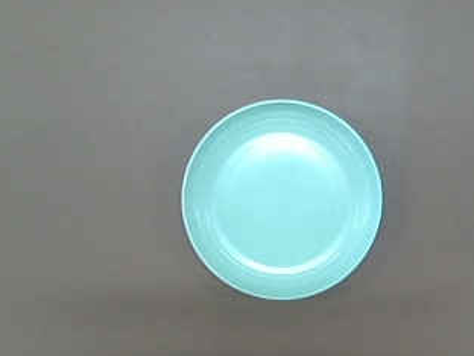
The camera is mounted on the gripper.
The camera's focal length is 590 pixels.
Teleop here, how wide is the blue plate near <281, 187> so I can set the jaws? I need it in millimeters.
195 mm.
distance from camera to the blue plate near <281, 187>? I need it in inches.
23.5 in.
